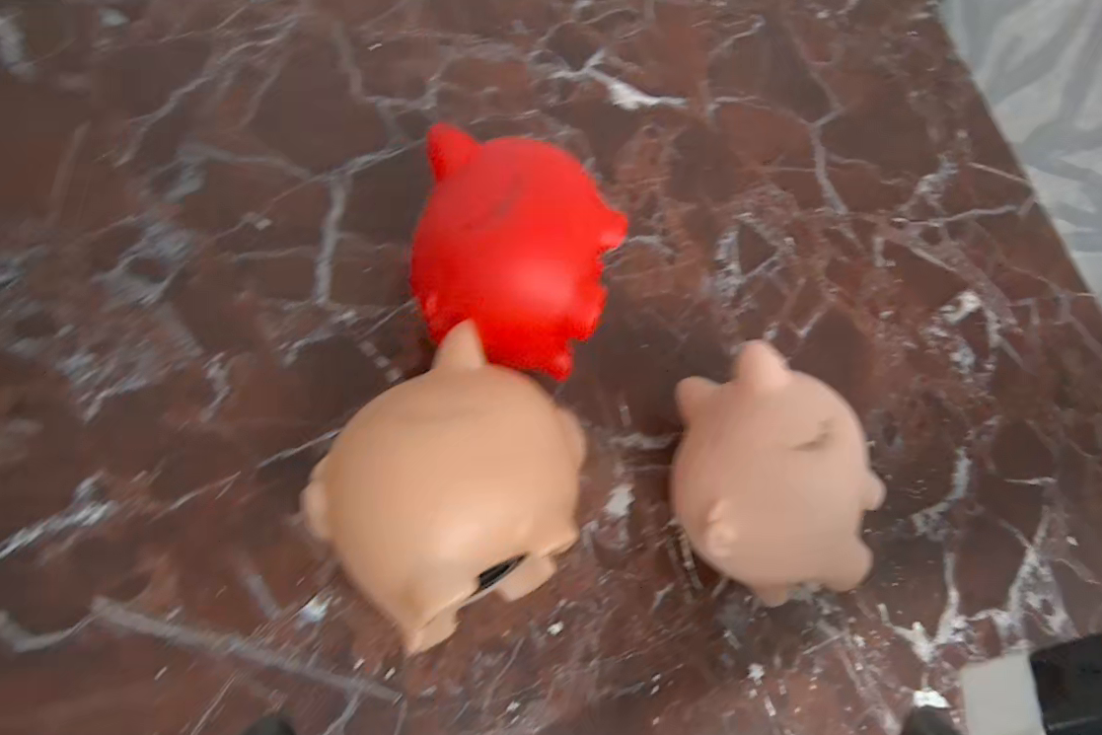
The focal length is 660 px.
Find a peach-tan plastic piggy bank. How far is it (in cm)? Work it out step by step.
Pixel: (776, 485)
Edges: (673, 511), (865, 441)
Span in the image = sqrt((865 - 673)^2 + (511 - 441)^2) = 204 px
Real span: about 10.9 cm
Depth = focal length * real span / span in the image = 660 * 10.9 / 204 = 35.3 cm
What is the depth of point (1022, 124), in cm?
74.8
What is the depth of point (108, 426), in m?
0.32
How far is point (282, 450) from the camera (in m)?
0.34
